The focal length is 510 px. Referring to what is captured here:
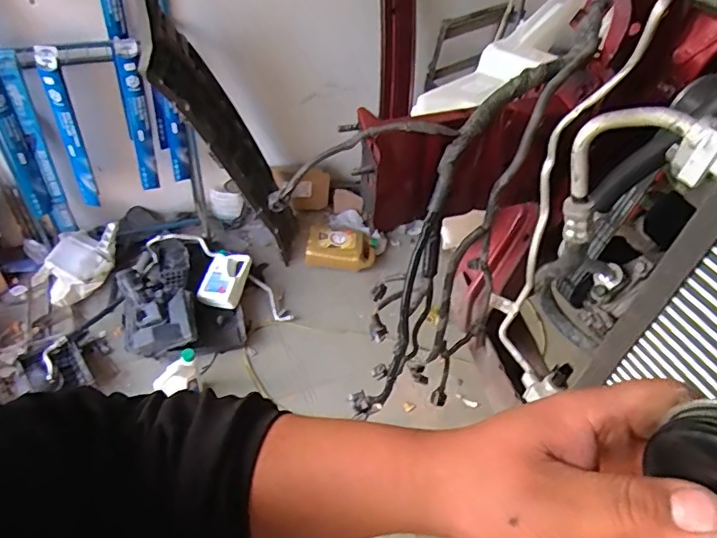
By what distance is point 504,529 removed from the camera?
0.809 feet

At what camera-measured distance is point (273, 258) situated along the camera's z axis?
2.146m

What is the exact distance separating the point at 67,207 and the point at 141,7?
76.6cm

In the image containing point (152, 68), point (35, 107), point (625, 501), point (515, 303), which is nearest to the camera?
point (625, 501)

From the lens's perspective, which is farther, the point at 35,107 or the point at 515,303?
the point at 35,107

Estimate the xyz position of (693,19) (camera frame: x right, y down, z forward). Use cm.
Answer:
(36.3, -27.3, 58.6)

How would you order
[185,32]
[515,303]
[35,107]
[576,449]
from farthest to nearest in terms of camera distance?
[185,32], [35,107], [515,303], [576,449]

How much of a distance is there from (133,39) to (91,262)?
30.24 inches

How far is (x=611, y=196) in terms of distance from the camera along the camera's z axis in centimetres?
48.8

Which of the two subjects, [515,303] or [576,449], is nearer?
[576,449]

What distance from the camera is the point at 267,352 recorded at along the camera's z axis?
1.822 metres

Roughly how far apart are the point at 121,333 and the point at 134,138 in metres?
0.662

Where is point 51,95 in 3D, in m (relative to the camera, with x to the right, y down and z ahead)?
(-0.847, -0.479, 1.364)

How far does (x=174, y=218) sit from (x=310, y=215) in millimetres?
584

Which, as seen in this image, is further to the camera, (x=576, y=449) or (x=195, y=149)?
(x=195, y=149)

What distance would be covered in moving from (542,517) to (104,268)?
5.981 ft

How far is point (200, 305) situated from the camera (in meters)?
1.799

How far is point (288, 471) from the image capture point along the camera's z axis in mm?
302

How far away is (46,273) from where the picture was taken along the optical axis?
169.9cm

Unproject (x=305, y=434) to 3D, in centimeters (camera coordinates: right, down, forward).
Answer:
(-3.3, 10.2, 31.7)

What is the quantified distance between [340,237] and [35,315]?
44.41 inches

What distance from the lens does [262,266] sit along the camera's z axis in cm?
208.9

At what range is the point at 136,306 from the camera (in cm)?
169.9
